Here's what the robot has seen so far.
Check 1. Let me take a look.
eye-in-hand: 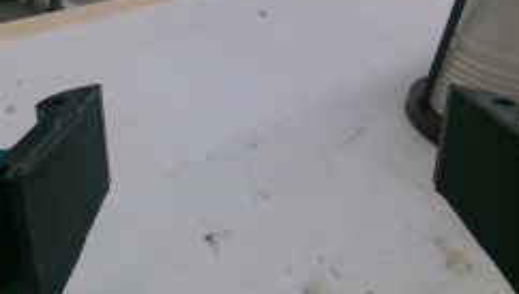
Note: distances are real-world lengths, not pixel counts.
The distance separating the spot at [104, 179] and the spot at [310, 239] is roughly 0.144 metres.
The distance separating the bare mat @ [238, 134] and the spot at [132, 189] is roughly 0.079 metres.
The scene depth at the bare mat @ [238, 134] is 0.286 metres.
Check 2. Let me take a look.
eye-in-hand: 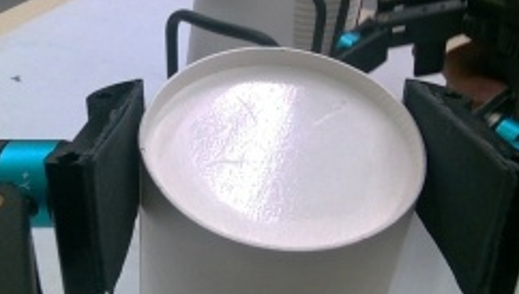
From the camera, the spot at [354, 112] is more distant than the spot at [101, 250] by 0.023 metres.
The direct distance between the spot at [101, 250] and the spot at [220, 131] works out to 0.032 metres.
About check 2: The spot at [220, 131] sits 0.095 metres from the camera.
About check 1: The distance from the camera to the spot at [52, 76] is 0.311 metres.
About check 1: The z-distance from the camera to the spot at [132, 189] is 0.236 metres.
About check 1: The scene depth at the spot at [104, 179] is 0.100 metres.
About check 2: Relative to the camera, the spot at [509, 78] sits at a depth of 0.237 metres.
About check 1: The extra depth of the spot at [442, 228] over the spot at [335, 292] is 0.041 metres.
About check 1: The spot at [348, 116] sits 0.320 metres from the camera.
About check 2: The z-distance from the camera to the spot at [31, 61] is 0.419 metres.
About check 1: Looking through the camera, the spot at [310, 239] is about 0.227 metres away.
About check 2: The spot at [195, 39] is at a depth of 0.250 metres.
